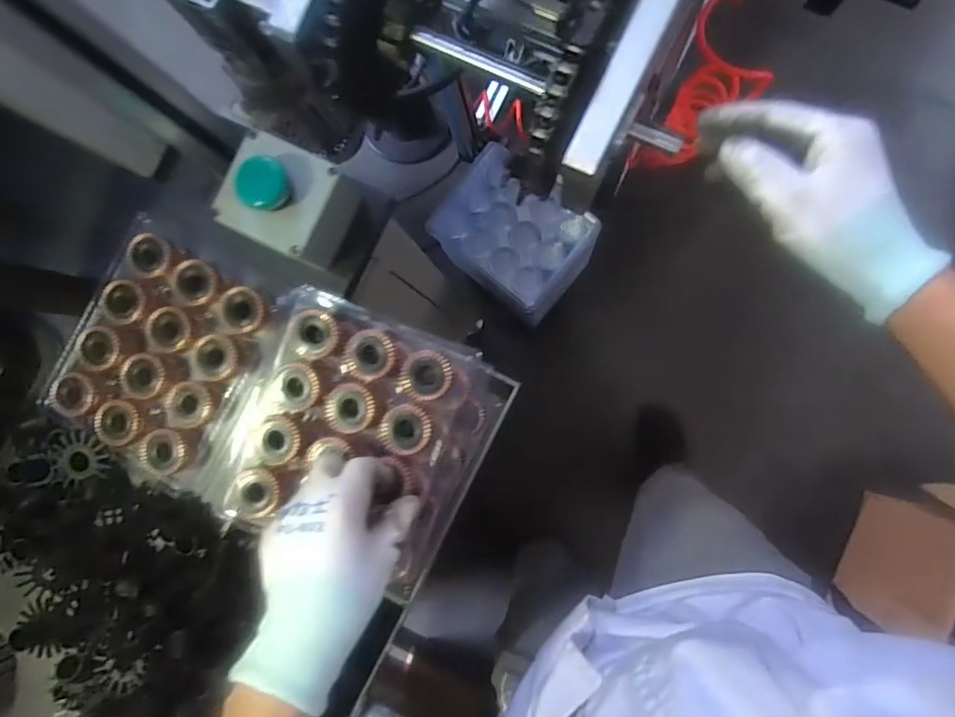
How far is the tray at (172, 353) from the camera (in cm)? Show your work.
Opposite edges: (227, 257), (114, 453)
Real span ≈ 18.9 cm
Span in pixels = √((227 - 114)² + (453 - 257)²) = 226 px
Focal length ≈ 540 px
Depth = focal length · real span / span in pixels = 540 · 18.9 / 226 = 45.2 cm
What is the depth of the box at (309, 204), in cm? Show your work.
Opposite edges: (227, 172), (350, 228)
Real span ≈ 10.5 cm
Span in pixels = √((350 - 227)² + (228 - 172)²) = 135 px
Depth = focal length · real span / span in pixels = 540 · 10.5 / 135 = 42.0 cm
